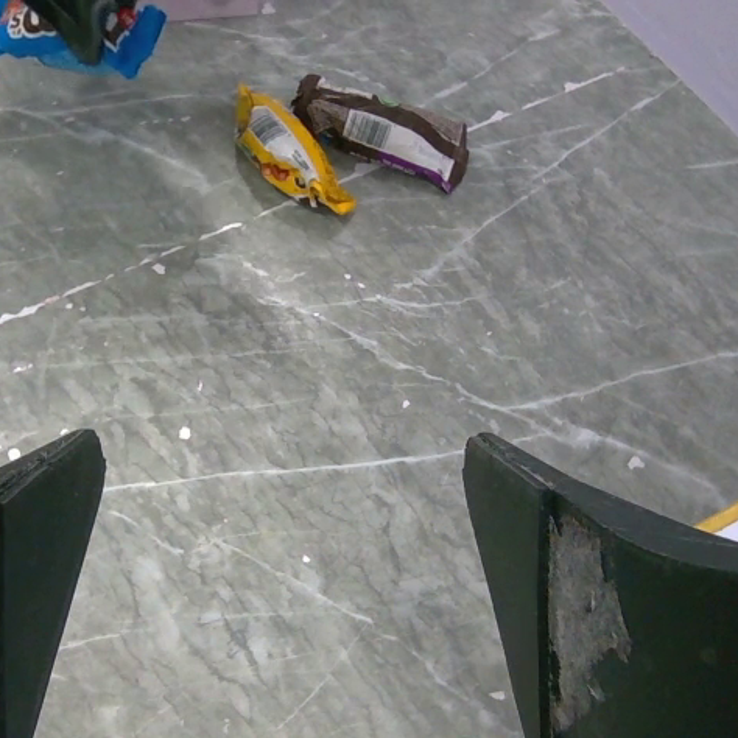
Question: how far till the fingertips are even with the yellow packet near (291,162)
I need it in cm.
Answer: That'd be 26.8 centimetres.

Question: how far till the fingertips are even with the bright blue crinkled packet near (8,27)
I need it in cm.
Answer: That'd be 32.2 centimetres.

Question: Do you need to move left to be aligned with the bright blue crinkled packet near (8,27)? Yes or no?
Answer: Yes.

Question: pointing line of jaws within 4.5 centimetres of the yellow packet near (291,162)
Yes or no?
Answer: No.

